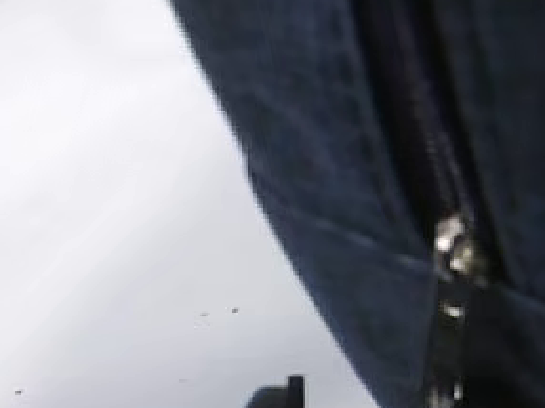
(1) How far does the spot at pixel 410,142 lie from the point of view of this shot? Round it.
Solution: approx. 0.09 meters
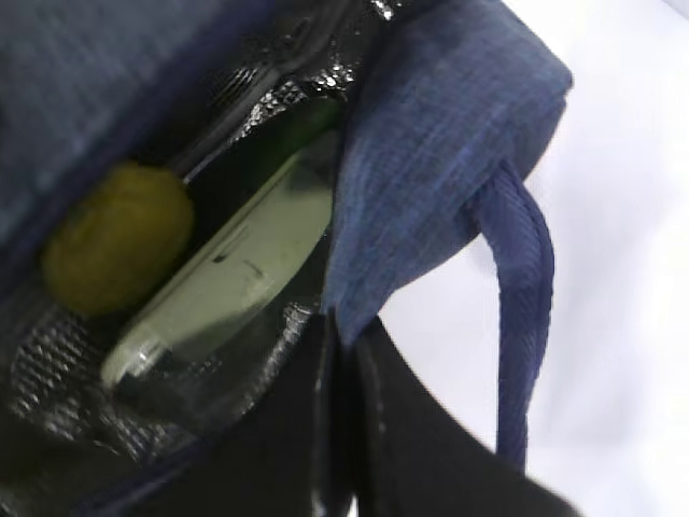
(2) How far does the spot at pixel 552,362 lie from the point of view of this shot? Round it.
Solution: approx. 0.34 meters
